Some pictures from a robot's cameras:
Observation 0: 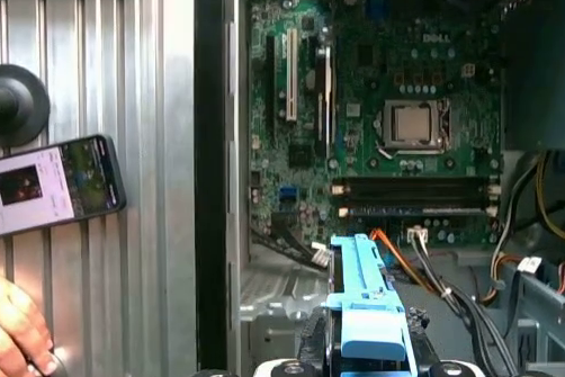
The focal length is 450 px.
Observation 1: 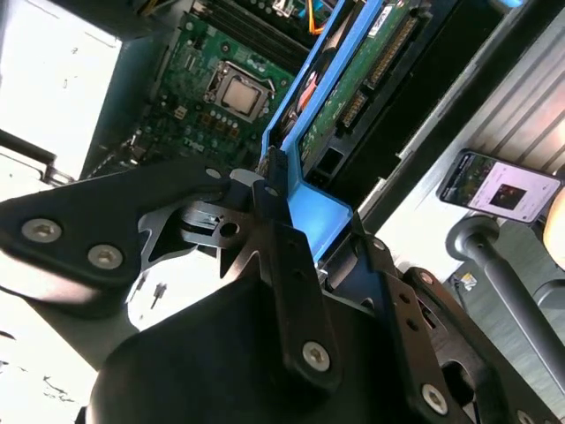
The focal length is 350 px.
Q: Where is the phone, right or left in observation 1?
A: right
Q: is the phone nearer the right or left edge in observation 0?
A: left
